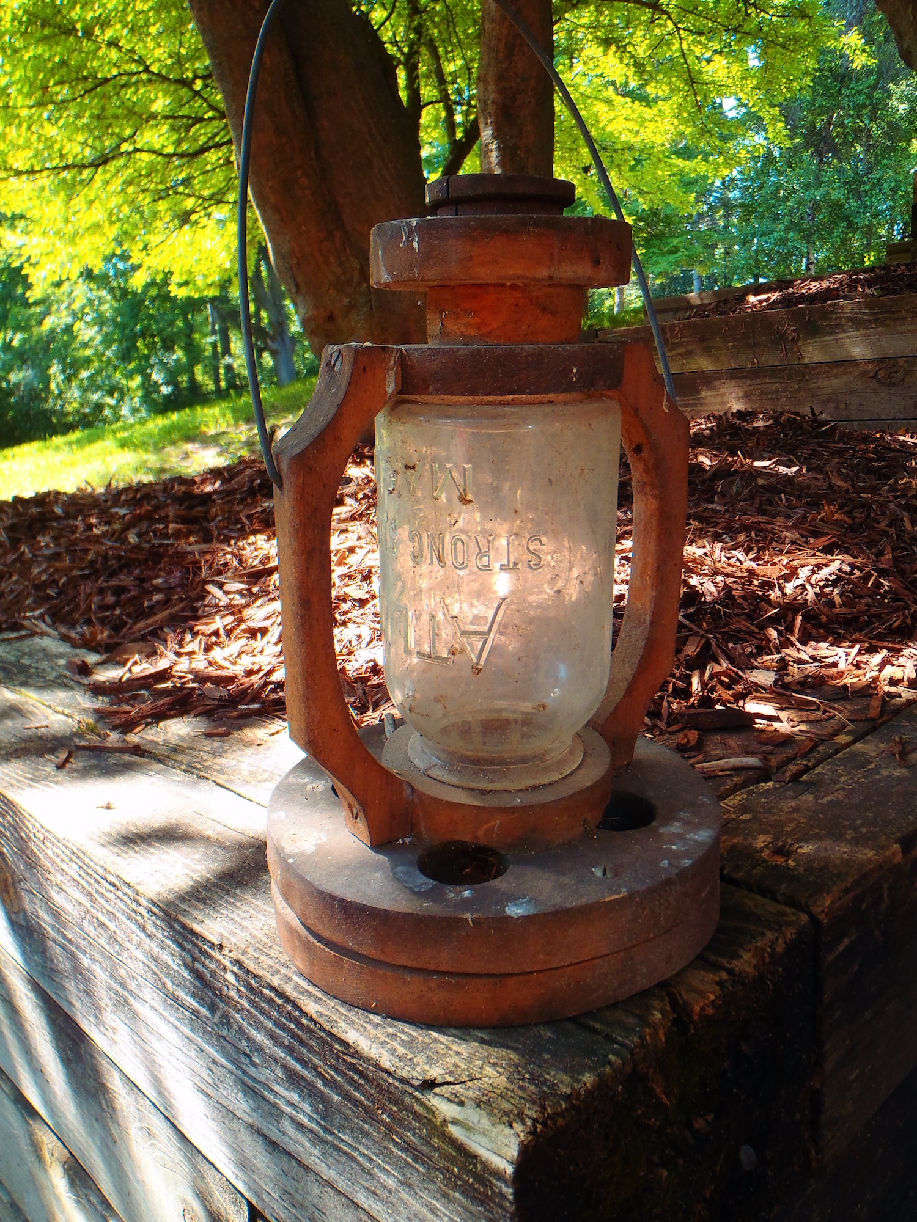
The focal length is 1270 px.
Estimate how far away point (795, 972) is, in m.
0.523
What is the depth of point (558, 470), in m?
0.553
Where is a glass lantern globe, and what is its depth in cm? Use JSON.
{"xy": [496, 583], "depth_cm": 56.7}
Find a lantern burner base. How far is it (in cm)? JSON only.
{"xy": [499, 904], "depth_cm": 47.4}
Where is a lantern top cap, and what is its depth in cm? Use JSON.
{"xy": [499, 194], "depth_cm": 48.5}
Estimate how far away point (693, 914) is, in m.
0.500
